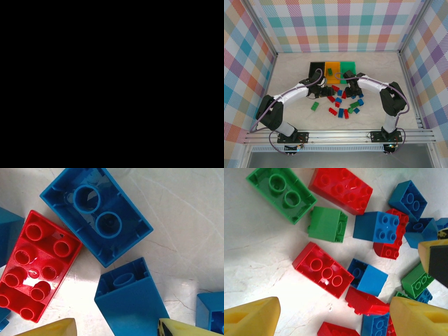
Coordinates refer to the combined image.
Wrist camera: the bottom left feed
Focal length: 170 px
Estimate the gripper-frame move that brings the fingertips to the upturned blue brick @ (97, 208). 10 mm left / 59 mm up / 17 mm forward.
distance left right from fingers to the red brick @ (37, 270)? 45 mm left.
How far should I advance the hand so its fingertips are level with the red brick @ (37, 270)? Roughly 17 mm.
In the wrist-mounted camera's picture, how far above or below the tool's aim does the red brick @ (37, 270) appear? 25 mm up.
